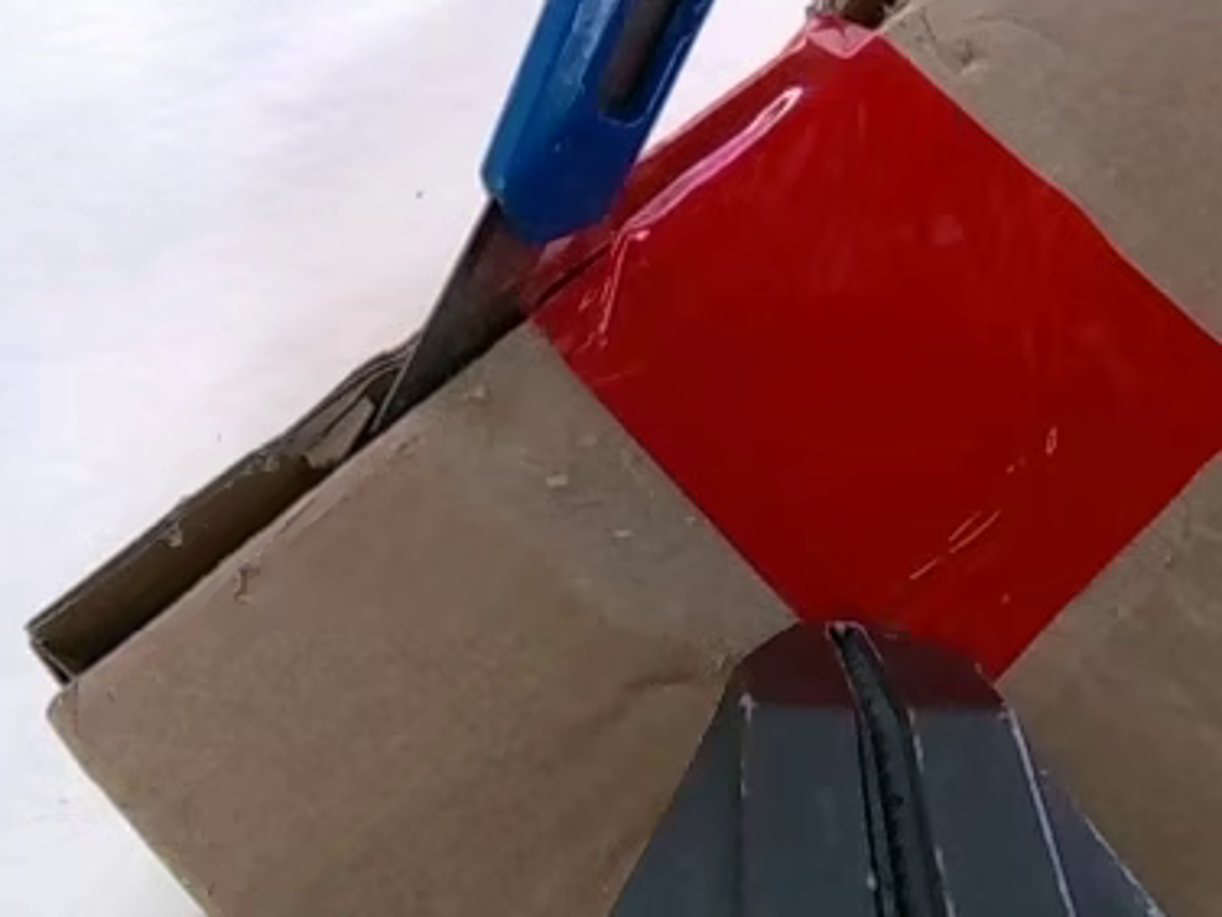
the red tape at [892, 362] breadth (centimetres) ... 5.4
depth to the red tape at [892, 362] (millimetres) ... 111
